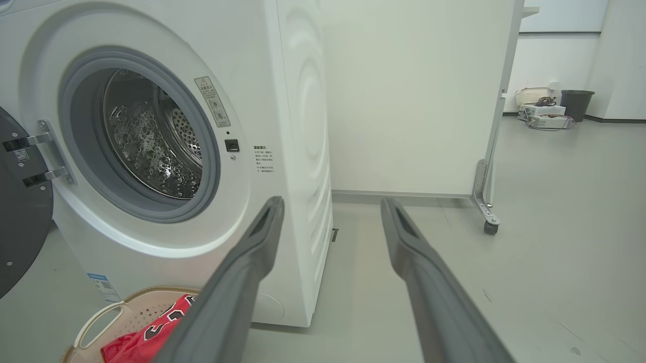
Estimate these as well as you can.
Q1. The surface at 301,202 and the surface at 229,28: distance?
A1. 30.9 cm

Q2. The surface at 348,71 and the surface at 437,269: distance?
A2. 95.2 cm

Q3. The surface at 393,49 and the surface at 577,135: distance?
A3. 244.8 cm

Q4. Which is at less depth: the surface at 301,202 or the surface at 393,49?
A4. The surface at 301,202

